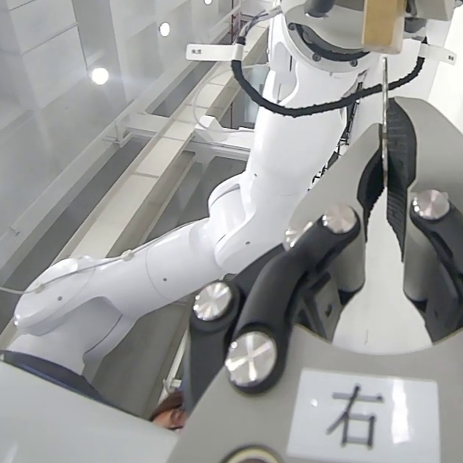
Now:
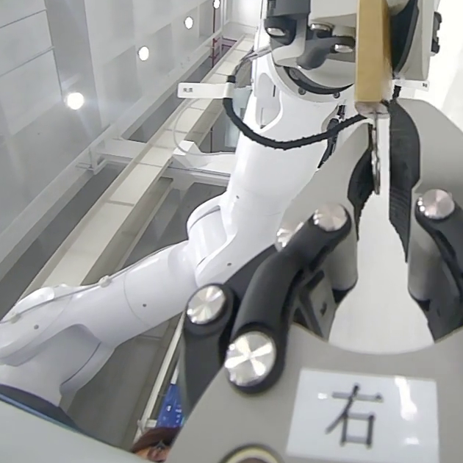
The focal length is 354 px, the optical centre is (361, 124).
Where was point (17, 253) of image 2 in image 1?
[48, 222]
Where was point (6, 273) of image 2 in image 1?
[39, 241]
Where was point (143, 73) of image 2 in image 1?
[165, 49]
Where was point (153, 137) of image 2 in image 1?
[176, 112]
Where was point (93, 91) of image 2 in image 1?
[117, 67]
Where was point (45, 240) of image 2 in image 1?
[74, 211]
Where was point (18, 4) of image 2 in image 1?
out of view
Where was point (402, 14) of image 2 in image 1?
moved
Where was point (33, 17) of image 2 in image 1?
out of view
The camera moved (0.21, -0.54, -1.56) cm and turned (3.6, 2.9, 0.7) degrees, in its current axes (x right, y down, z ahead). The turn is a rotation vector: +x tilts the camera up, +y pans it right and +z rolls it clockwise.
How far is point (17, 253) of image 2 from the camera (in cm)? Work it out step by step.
Match in image 1: (48, 222)
Lens distortion: too large to triangulate
Depth ≈ 340.4 cm
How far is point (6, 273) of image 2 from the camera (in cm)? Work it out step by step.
Match in image 1: (39, 241)
Lens distortion: too large to triangulate
Depth ≈ 331.0 cm
